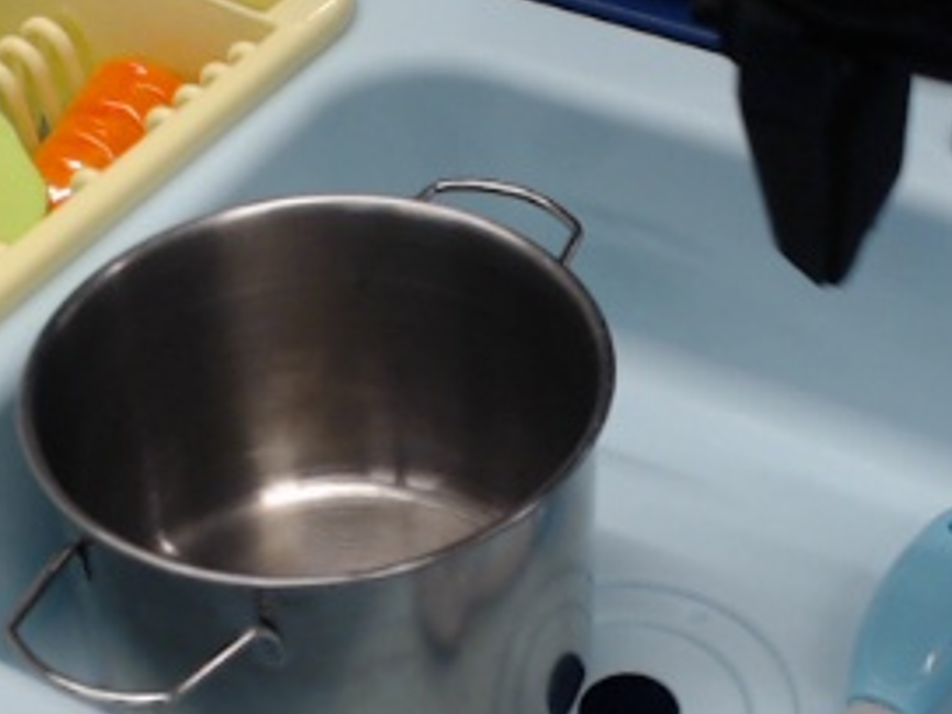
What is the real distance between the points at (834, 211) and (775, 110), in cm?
2.1
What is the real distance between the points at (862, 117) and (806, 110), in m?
0.02
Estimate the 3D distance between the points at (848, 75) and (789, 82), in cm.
0.9
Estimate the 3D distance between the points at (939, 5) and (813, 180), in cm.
3.0
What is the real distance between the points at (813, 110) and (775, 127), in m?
0.008
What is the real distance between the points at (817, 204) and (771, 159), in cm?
1.0
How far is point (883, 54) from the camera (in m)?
0.29
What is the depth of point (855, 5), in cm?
28.5
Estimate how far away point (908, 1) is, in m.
0.28
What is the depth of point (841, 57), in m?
0.28
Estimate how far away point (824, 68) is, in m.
0.28
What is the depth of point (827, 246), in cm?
31.2
